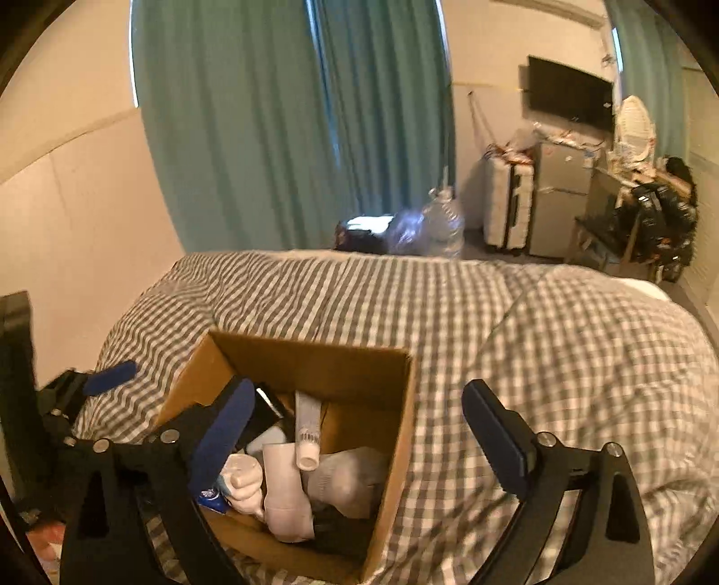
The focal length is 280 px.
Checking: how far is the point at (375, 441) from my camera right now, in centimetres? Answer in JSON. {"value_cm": 26.4}
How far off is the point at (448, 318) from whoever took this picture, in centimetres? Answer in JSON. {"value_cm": 34.2}
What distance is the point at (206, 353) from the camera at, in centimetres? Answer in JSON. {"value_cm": 26.5}
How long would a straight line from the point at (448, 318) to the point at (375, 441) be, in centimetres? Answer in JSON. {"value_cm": 17.6}
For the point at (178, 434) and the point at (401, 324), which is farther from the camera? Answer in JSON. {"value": "point at (401, 324)"}
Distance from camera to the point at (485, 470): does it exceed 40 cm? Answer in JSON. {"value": false}
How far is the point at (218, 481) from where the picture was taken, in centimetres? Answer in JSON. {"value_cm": 18.5}
